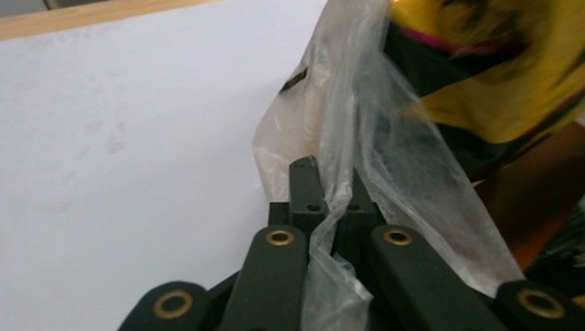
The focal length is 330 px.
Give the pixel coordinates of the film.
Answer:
(357, 135)

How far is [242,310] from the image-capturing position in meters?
0.05

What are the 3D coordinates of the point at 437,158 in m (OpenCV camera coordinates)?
(0.054, -0.003, 0.125)

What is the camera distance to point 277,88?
302 mm

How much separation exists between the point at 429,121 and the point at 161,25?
1.065 ft

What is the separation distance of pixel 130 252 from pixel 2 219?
0.09m

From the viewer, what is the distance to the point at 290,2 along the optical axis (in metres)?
0.41

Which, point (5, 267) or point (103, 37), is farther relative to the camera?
point (103, 37)

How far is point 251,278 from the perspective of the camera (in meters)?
0.06

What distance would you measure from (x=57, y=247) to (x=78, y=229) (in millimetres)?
15

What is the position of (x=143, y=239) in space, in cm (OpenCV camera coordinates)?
(-9.2, 4.6, 20.2)

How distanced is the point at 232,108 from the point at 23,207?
0.16 m

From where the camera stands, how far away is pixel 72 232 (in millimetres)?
200

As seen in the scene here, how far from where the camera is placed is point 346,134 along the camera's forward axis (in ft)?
0.32

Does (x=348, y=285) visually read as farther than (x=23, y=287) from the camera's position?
No

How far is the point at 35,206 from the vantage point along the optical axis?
0.684 feet

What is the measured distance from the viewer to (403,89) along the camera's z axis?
11.6 centimetres

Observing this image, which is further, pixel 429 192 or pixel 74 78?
pixel 74 78
